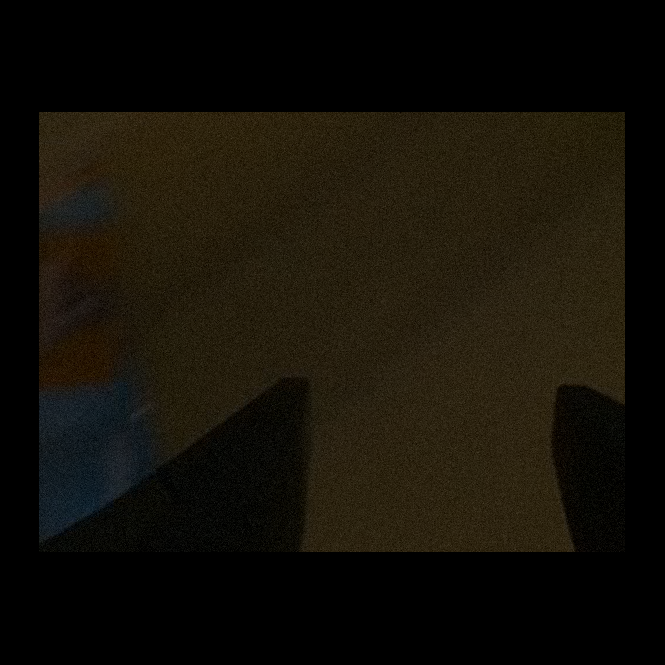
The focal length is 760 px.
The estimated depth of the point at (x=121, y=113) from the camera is 18.7 cm.
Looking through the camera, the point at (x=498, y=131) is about 21.2 cm away.
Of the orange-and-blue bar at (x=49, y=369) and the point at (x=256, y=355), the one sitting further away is the point at (x=256, y=355).
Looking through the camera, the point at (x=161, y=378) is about 18.2 cm away.
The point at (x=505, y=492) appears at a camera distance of 20.0 cm.
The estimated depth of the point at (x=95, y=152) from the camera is 18.4 cm.
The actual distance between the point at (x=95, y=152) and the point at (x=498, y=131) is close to 10.9 cm.
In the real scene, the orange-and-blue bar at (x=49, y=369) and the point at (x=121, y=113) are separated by 7.0 cm, point to point.
